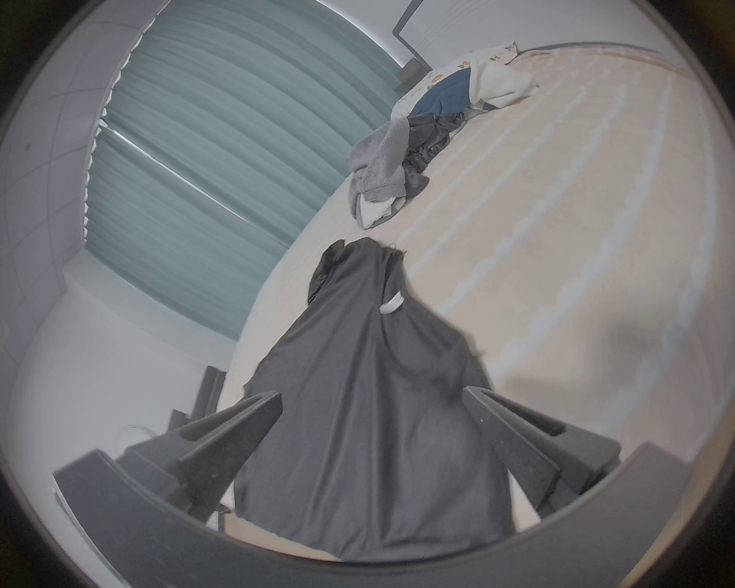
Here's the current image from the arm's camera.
What's the depth to pixel (459, 256)? A rough figure will do. Spell it out.
Twenty centimetres
From where this photo was taken, how far away is pixel (194, 258)? A rough figure will do. Spell it out.
One hundred fifty-three centimetres
Figure out whether pixel (444, 333) or pixel (246, 333) is nearer the camera.
Pixel (444, 333)
